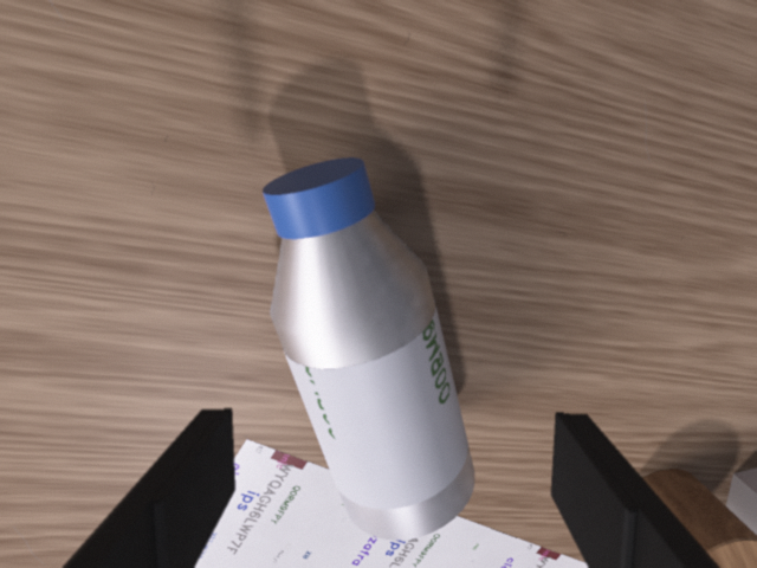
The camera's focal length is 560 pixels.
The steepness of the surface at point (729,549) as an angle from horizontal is 1°.
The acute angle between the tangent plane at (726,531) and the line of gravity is 0°.
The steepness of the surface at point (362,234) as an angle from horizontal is 40°.
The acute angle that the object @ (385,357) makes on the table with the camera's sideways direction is 75°.
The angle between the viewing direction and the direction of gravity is 26°.
